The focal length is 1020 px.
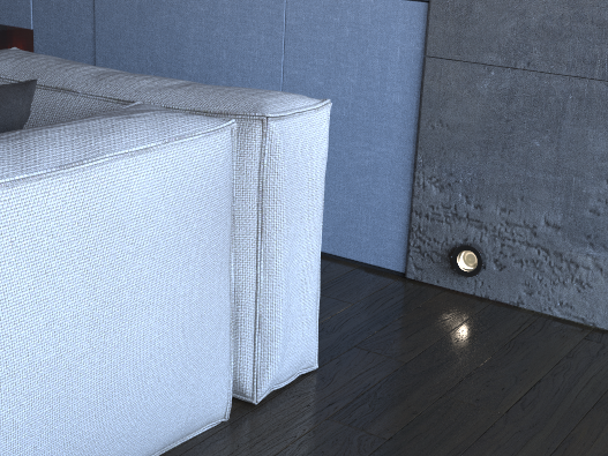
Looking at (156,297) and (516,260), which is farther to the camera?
(516,260)

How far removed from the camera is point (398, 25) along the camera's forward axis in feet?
9.58

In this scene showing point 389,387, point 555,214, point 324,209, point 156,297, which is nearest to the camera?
point 156,297

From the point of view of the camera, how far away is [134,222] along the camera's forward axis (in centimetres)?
178

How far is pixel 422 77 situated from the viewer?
2.90 metres

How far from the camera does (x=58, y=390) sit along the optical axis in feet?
5.45

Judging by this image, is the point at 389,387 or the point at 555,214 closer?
the point at 389,387

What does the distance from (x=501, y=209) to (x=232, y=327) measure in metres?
1.03

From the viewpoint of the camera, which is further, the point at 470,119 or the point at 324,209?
the point at 324,209

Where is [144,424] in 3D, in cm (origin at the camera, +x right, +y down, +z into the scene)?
(-30, 37, 191)

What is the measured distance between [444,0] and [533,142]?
46 centimetres

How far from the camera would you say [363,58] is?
9.87 feet

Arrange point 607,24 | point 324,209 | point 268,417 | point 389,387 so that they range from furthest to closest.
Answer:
1. point 324,209
2. point 607,24
3. point 389,387
4. point 268,417

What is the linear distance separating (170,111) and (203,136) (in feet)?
0.35

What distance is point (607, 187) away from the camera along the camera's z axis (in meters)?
2.68

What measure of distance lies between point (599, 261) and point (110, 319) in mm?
1499

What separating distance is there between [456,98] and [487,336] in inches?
26.4

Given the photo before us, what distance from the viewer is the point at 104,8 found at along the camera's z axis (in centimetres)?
352

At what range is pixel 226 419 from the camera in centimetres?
219

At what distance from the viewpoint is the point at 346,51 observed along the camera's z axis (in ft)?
9.95

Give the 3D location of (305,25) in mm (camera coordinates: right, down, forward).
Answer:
(4, -609, 3093)

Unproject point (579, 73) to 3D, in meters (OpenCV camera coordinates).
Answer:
(0.72, -0.40, 2.65)

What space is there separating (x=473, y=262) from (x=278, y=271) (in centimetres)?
90
